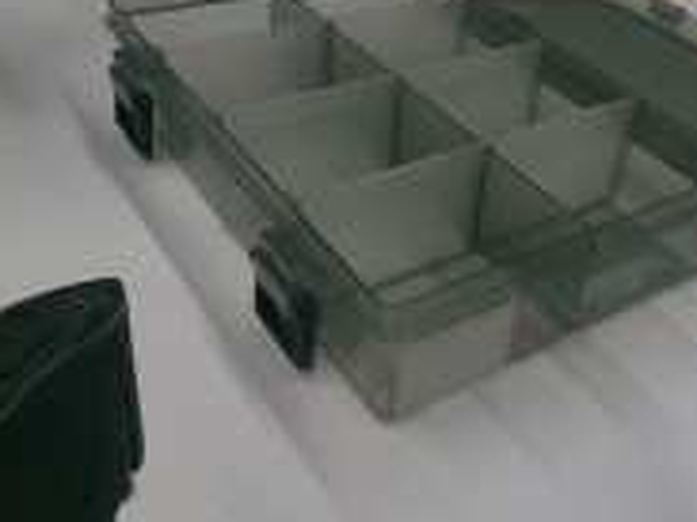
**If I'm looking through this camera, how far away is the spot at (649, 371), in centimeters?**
22.8 cm

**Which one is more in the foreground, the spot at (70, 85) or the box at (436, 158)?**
The box at (436, 158)

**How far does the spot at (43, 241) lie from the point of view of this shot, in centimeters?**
26.9 cm

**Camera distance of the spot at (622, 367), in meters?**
0.229 m

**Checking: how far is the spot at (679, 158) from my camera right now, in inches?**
10.0 in

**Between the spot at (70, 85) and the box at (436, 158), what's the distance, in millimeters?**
181 mm

